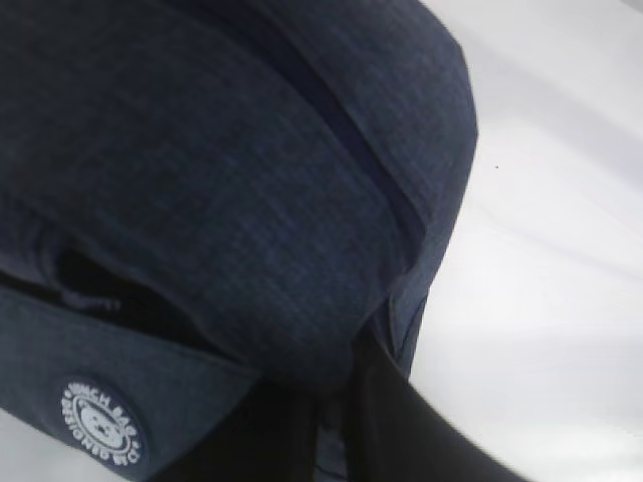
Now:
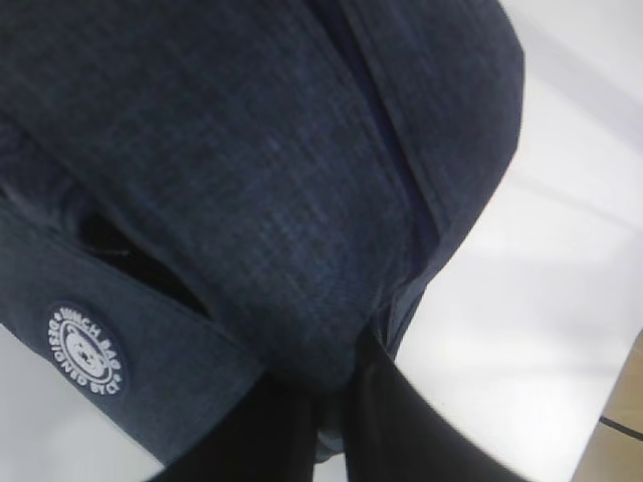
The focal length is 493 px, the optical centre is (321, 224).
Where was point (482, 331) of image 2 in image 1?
[545, 425]
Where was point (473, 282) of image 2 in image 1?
[529, 370]
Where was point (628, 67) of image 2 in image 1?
out of view
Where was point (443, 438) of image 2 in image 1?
on the gripper
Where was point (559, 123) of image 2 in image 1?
[594, 186]
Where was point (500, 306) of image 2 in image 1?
[560, 395]
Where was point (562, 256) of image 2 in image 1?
[616, 332]
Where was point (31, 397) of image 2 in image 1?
out of view
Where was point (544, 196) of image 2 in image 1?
[589, 267]
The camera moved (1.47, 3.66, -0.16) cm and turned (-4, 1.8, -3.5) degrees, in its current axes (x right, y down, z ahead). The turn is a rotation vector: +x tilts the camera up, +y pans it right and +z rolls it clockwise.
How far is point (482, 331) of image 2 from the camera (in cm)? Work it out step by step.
Same point in image 1: (545, 425)
Lens distortion: small
With the camera's turn undone = (545, 425) rotated by (4, -1.8, 3.5) degrees = (510, 396)
Shift in y = 396 - 331 = 65 px
Pixels from centre = 396 - 224 = 172 px
Depth = (focal length × move down - pixels from centre × move ahead) / shift = (493 × 3.66 - 172 × (-0.16)) / 65 = (1804.38 - (-27.52)) / 65 = 1831.9 / 65 = 28.2 cm
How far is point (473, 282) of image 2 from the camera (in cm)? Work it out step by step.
Same point in image 1: (529, 370)
Lens distortion: small
With the camera's turn undone = (529, 370) rotated by (4, -1.8, 3.5) degrees = (499, 343)
Shift in y = 343 - 282 = 61 px
Pixels from centre = 343 - 224 = 119 px
Depth = (focal length × move down - pixels from centre × move ahead) / shift = (493 × 3.66 - 119 × (-0.16)) / 61 = (1804.38 - (-19.04)) / 61 = 1823.42 / 61 = 29.9 cm
